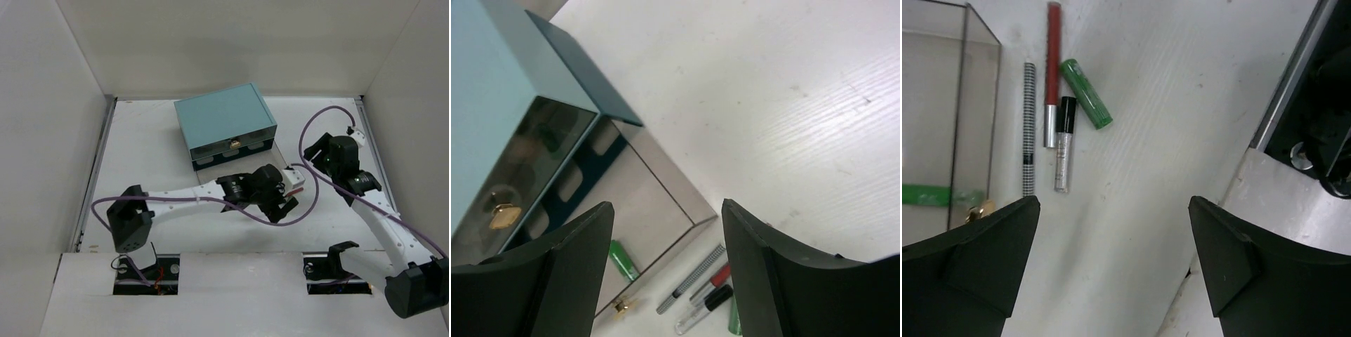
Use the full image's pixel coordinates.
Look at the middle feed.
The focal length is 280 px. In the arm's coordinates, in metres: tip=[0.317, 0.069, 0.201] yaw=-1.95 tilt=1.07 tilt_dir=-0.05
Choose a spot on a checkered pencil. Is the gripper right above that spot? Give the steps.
Checkered pencil: at (693, 280)
Spot straight below the gripper: (756, 201)
Offset right in the picture ~ -0.079 m
Offset up in the picture ~ -0.093 m
Picture right, in the arm's axes = (cos(yaw), sin(yaw)) = (cos(-1.95), sin(-1.95)) = (-0.370, -0.929)
Picture up, in the arm's axes = (-sin(yaw), cos(yaw)) = (0.929, -0.370)
Move = offset right * picture right + offset up * picture up = -0.079 * (-0.370, -0.929) + (-0.093) * (0.929, -0.370) = (-0.057, 0.108) m
Goal = tip + move = (0.317, 0.069) + (-0.057, 0.108) = (0.260, 0.177) m
Length of the move = sqrt((-0.057)**2 + 0.108**2) = 0.122 m
Lined up (within 0.02 m)? 0.122 >= 0.02, so no
